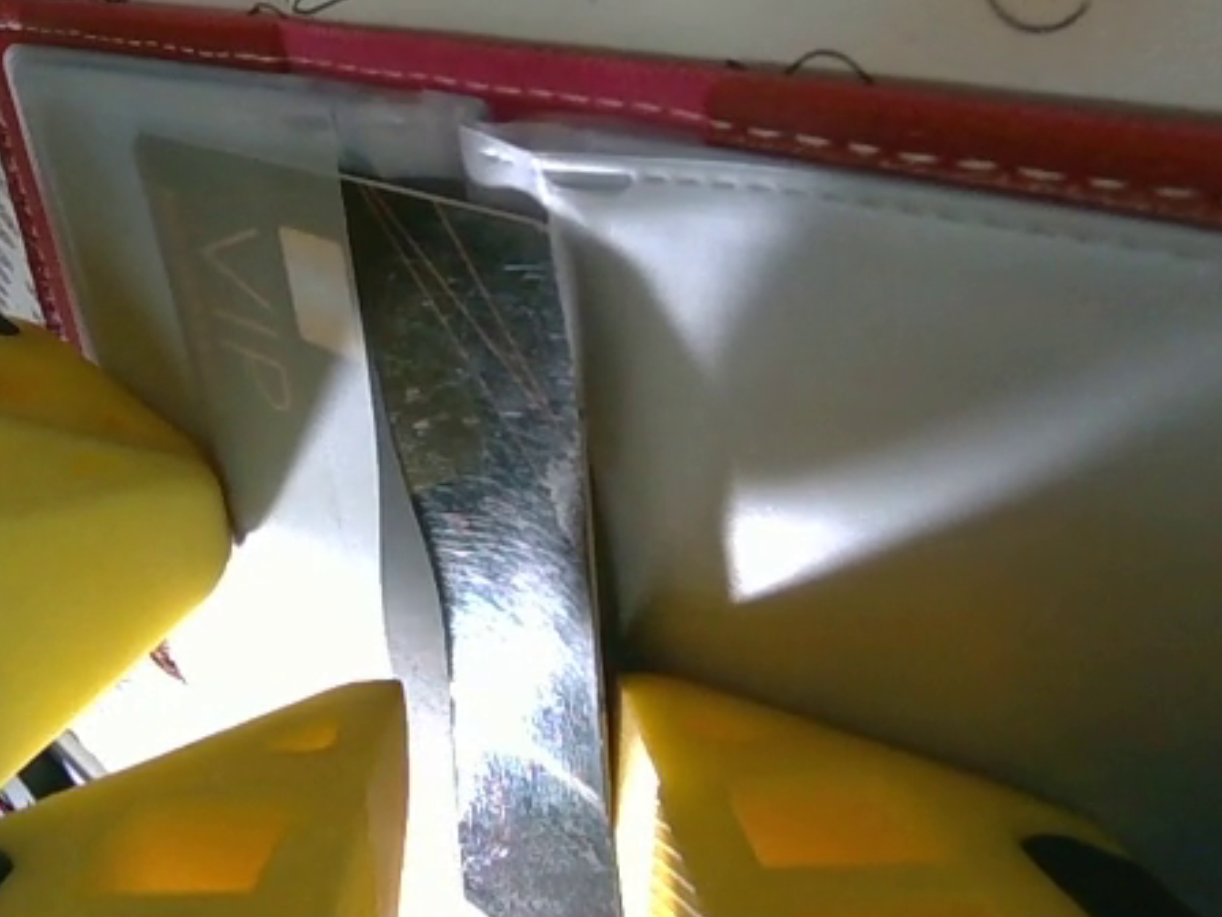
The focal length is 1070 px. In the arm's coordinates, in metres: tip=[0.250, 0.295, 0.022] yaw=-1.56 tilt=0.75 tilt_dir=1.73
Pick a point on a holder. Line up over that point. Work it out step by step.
Holder: at (1035, 140)
Going straight down, the gripper lands at: (546, 692)
Offset right in the picture ≈ 0.028 m
Offset up in the picture ≈ 0.058 m
Picture right, in the arm's axes = (cos(yaw), sin(yaw)) = (cos(-1.56), sin(-1.56)) = (0.011, -1.000)
Picture up, in the arm's axes = (-sin(yaw), cos(yaw)) = (1.000, 0.011)
Move = offset right * picture right + offset up * picture up = 0.028 * (0.011, -1.000) + 0.058 * (1.000, 0.011) = (0.058, -0.027) m
Target = tip + move = (0.250, 0.295) + (0.058, -0.027) = (0.308, 0.268) m
Length of the move = sqrt(0.058^2 + (-0.027)^2) = 0.064 m
Lined up already (within 0.02 m)? 0.064 >= 0.02, so no
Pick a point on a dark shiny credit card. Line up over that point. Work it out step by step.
Dark shiny credit card: at (484, 541)
Going straight down, the gripper lands at: (546, 692)
Offset right in the picture ≈ -0.007 m
Offset up in the picture ≈ 0.014 m
Picture right, in the arm's axes = (cos(yaw), sin(yaw)) = (cos(-1.56), sin(-1.56)) = (0.011, -1.000)
Picture up, in the arm's axes = (-sin(yaw), cos(yaw)) = (1.000, 0.011)
Move = offset right * picture right + offset up * picture up = -0.007 * (0.011, -1.000) + 0.014 * (1.000, 0.011) = (0.014, 0.007) m
Target = tip + move = (0.250, 0.295) + (0.014, 0.007) = (0.264, 0.302) m
Length of the move = sqrt(0.014^2 + 0.007^2) = 0.016 m
Lined up already (within 0.02 m)? 0.016 < 0.02, so yes
